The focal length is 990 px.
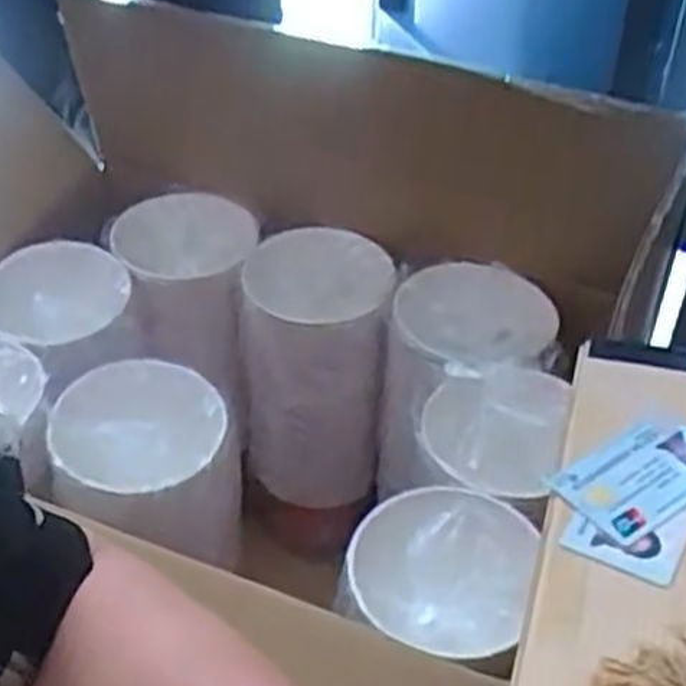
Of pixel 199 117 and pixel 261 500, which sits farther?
pixel 261 500

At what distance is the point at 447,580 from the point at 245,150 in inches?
23.26

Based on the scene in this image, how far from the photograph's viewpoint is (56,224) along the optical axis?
1.370 m

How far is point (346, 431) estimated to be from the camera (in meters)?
1.185

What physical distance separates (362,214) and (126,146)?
31.9cm

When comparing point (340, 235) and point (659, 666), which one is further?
point (340, 235)

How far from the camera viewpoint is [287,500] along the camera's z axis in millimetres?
1276

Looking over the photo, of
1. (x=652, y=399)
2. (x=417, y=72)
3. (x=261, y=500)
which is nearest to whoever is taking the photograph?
(x=652, y=399)

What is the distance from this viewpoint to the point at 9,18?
121.3 cm

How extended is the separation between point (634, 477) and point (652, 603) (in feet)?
0.235

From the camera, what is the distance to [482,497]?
0.867m

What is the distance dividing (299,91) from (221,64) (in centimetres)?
9.2

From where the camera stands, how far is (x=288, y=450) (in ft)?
4.033

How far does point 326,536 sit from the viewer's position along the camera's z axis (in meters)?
1.284

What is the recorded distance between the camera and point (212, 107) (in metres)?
1.151

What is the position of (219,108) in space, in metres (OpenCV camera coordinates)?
(-0.142, -0.268, 1.149)

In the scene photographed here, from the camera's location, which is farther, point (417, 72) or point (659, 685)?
point (417, 72)

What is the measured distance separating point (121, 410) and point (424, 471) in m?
0.306

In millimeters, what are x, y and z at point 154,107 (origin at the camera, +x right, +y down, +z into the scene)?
(-225, -281, 1194)

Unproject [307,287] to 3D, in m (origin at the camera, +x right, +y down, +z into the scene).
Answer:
(-0.039, -0.061, 1.094)

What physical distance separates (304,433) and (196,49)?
1.503 ft

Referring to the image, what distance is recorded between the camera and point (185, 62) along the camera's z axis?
111.7 centimetres

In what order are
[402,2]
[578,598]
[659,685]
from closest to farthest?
1. [659,685]
2. [578,598]
3. [402,2]
